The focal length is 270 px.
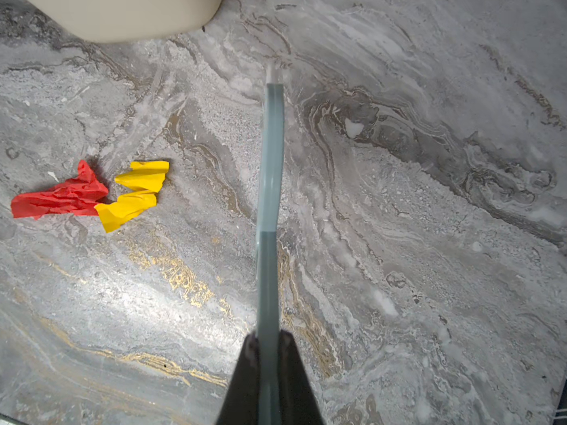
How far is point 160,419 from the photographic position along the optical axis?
29.3cm

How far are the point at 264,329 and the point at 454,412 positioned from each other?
0.331 metres

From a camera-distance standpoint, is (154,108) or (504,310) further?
(504,310)

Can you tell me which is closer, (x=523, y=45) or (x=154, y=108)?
(x=154, y=108)

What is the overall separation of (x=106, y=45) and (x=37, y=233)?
206mm

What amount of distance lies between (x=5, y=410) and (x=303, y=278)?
0.344m

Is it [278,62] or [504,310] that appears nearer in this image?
[278,62]

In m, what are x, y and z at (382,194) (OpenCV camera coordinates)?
(0.106, -0.019, 0.300)

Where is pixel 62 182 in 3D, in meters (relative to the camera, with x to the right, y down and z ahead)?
(-0.241, -0.030, 0.279)

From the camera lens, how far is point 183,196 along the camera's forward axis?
288 mm

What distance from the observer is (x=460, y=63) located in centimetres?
30.0

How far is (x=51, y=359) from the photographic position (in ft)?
0.934

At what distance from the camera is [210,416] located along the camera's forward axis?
0.296m

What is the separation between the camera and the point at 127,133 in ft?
0.925

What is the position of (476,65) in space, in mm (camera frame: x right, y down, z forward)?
(210, -151, 301)

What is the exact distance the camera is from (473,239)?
0.306m

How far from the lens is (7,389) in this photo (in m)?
0.283

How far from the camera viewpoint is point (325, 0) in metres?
0.290

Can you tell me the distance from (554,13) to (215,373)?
519 millimetres

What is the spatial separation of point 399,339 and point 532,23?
354 mm

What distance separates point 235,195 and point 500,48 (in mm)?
326
